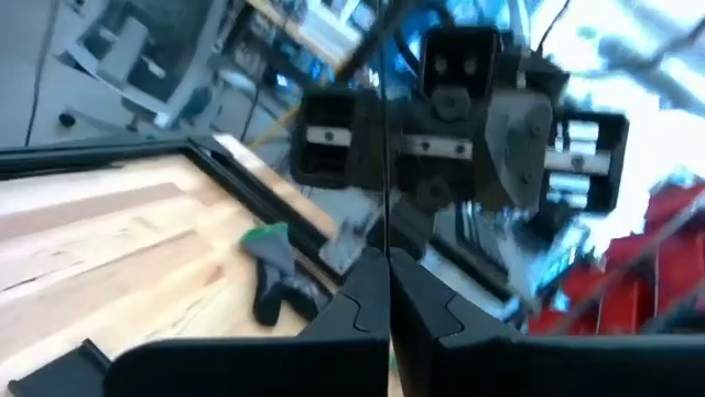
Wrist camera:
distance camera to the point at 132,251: 14.8 in
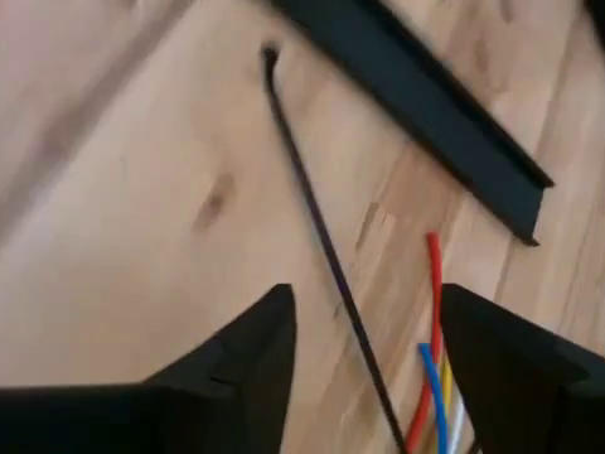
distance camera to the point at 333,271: 7.3 in
